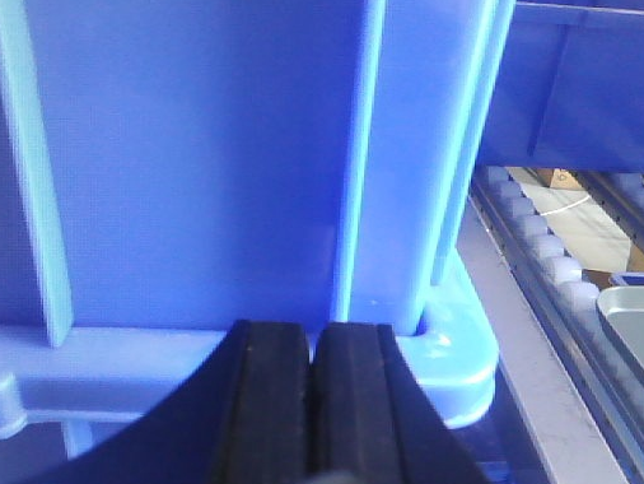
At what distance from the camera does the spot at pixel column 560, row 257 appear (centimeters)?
51.1
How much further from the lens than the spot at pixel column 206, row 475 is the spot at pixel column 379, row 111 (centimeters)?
9.4
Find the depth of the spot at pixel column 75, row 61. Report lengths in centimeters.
14.4
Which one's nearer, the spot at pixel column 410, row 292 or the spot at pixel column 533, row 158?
spot at pixel column 410, row 292
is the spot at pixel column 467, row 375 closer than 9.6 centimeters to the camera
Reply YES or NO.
NO
